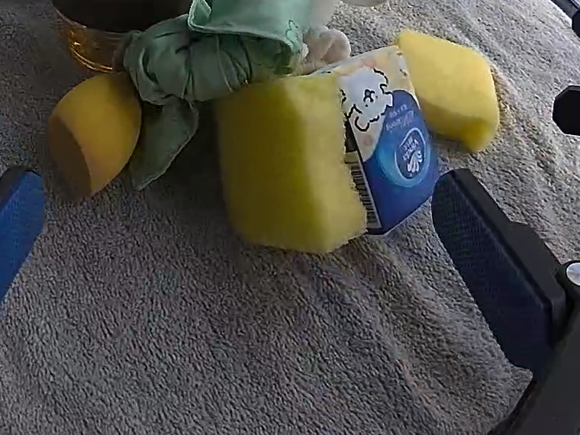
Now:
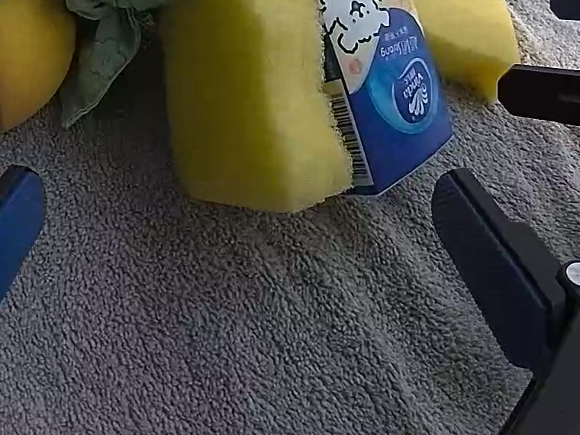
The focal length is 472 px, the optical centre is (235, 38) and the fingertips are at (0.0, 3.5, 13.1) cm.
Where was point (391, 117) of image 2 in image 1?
[394, 176]
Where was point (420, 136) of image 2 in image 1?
[416, 188]
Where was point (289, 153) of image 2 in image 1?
[319, 209]
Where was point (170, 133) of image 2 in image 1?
[224, 194]
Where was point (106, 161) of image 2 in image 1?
[172, 215]
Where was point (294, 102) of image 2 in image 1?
[324, 172]
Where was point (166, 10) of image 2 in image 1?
[221, 100]
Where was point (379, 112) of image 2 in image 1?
[385, 173]
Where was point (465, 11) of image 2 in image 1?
[454, 80]
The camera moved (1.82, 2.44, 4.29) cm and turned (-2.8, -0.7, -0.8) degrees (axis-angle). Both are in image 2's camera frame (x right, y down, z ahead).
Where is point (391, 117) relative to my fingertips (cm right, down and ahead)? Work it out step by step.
Same point in image 1: (394, 176)
Lens distortion: too large to triangulate
Depth ≈ 14.4 cm
Right of the camera ≈ 5.0 cm
Down from the camera ≈ 2.5 cm
Offset = (right, down, depth) − fingertips = (5.0, 2.5, 14.4) − (0.0, 3.5, 13.1) = (5.0, -1.0, 1.3) cm
Is that point where the fingertips would close? no
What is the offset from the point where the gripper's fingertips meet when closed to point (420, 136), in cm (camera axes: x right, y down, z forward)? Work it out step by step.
Same point in image 1: (416, 188)
Lens distortion: too large to triangulate
Depth ≈ 14.8 cm
Right of the camera ≈ 6.3 cm
Down from the camera ≈ 3.3 cm
Offset = (right, down, depth) − fingertips = (6.3, 3.3, 14.8) − (0.0, 3.5, 13.1) = (6.3, -0.2, 1.7) cm
Is that point where the fingertips would close? no
